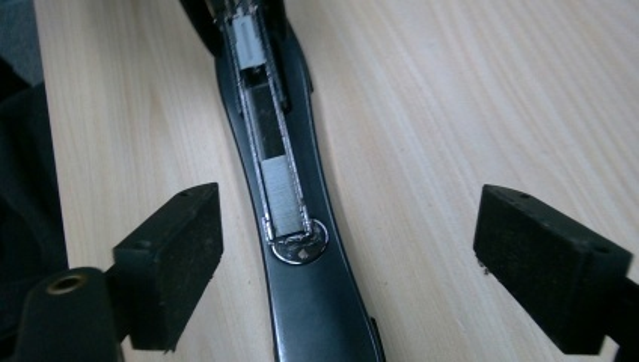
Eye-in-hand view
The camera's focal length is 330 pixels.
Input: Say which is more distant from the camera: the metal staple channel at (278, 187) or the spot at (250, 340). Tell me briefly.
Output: The spot at (250, 340), by depth.
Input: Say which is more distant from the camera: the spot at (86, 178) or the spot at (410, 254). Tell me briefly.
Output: The spot at (86, 178), by depth.
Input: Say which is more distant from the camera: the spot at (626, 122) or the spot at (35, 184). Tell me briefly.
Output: The spot at (35, 184), by depth.
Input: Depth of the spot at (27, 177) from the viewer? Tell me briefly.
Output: The depth is 21.1cm.
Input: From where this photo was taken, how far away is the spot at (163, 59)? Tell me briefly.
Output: Somewhere near 21.1cm.
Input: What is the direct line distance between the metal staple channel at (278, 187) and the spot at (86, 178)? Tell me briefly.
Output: Approximately 13.3cm.
